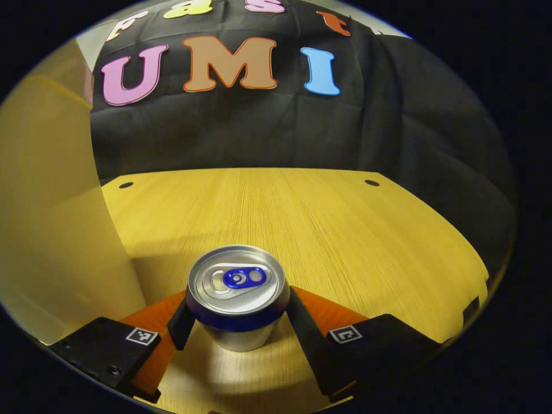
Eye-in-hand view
Seen from the camera, the pop can at pixel x=237, y=296 lies at a depth of 8.9cm.
Measured point to point, point x=367, y=215 and the yellow wooden desktop at pixel x=333, y=218 are 9.7cm apart.
From where the picture was taken, point x=361, y=187 is about 53.1cm away.
